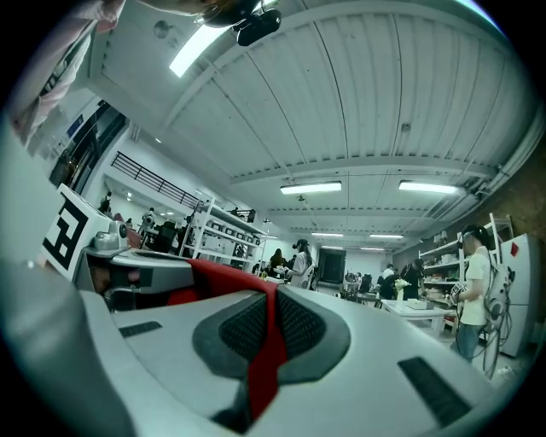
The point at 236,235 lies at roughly 3.0 metres from the camera.
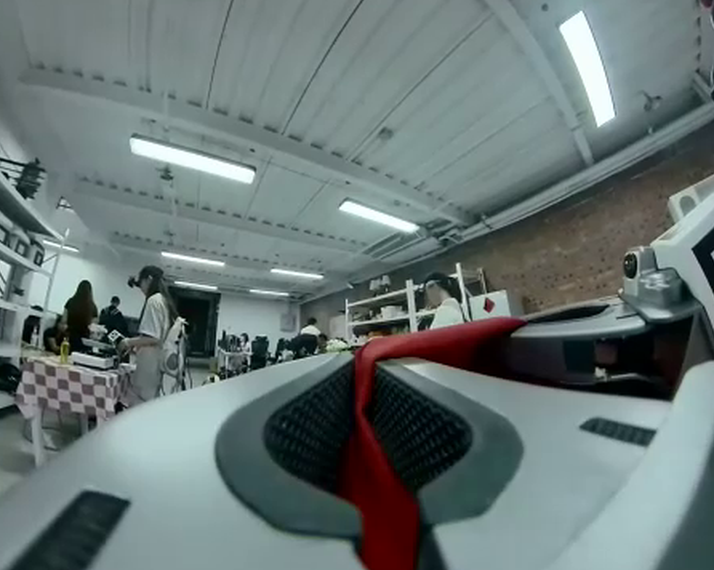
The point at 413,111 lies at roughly 1.8 metres from the camera.
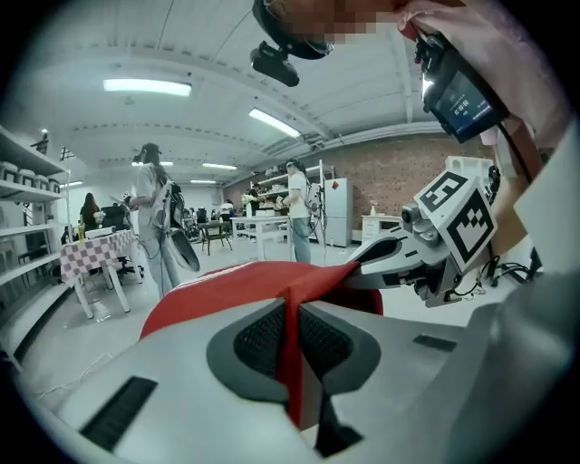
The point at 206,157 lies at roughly 4.0 metres from the camera.
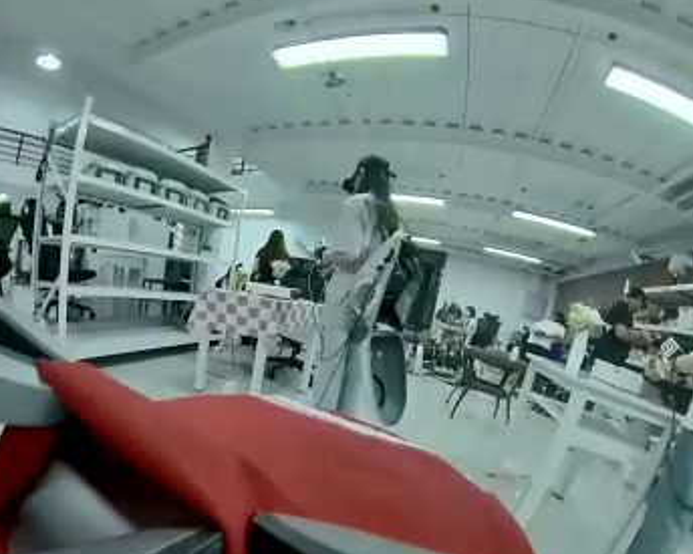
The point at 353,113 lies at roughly 3.8 metres from the camera.
